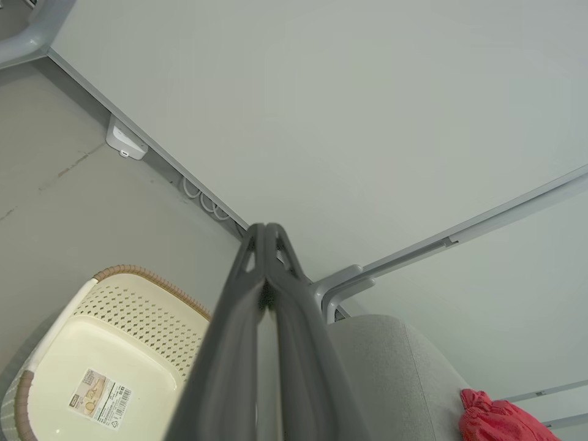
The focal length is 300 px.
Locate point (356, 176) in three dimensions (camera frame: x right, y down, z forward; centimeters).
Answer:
(14.9, -10.8, 73.5)

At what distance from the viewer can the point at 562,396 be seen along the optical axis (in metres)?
1.33

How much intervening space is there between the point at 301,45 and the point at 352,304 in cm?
82.5

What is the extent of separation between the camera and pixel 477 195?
2.504 feet

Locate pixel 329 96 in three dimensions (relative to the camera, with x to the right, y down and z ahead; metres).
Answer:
(0.072, -0.256, 0.615)

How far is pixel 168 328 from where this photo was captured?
0.49 meters

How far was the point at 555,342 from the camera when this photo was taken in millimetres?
1152

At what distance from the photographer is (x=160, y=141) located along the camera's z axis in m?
0.69

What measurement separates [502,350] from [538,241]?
0.59 metres

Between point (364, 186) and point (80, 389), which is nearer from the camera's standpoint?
point (80, 389)

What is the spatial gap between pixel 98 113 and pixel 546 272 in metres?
1.32

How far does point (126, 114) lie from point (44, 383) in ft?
1.76

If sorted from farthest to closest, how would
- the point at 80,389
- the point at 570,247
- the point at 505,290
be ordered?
the point at 505,290, the point at 570,247, the point at 80,389

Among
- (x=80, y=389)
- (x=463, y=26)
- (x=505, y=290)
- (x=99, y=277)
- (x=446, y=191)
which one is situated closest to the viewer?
(x=99, y=277)

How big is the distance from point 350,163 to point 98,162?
569 millimetres

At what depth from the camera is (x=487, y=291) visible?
98.8 centimetres

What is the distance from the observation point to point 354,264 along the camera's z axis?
0.93 m

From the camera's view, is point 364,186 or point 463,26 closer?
point 463,26

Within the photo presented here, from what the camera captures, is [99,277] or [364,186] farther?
[364,186]

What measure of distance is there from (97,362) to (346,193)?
2.016ft

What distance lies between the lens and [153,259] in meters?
0.62

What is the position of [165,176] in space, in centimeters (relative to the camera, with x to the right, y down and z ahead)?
(-34.6, -12.0, 77.8)

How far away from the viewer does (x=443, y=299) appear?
3.364 feet
